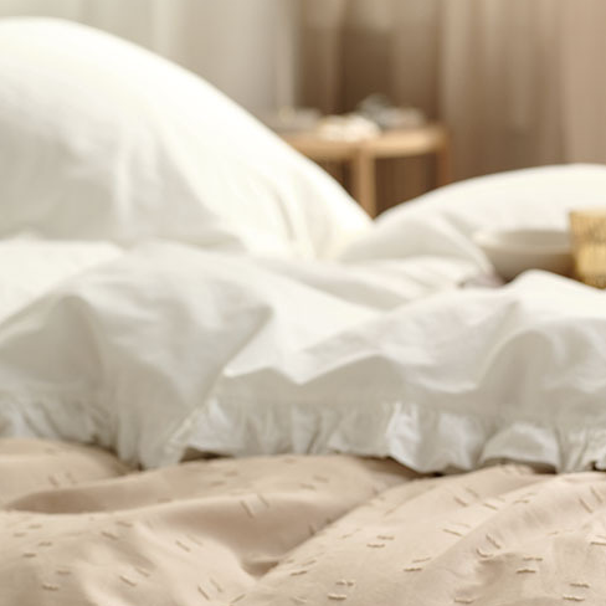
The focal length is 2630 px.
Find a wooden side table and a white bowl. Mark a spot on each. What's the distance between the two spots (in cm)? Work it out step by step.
Wooden side table: at (375, 153), depth ~ 446.0 cm
White bowl: at (525, 251), depth ~ 301.0 cm
Gap in the image plane ~ 45.6 cm
Depth gap = 446.0 - 301.0 = 145.0 cm
Distance = sqrt(gap in the image plane**2 + depth gap**2) = sqrt(45.6**2 + 145.0**2) = 152.0 cm
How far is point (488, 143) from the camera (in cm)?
475.7
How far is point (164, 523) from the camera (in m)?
2.258
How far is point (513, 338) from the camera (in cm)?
246.4
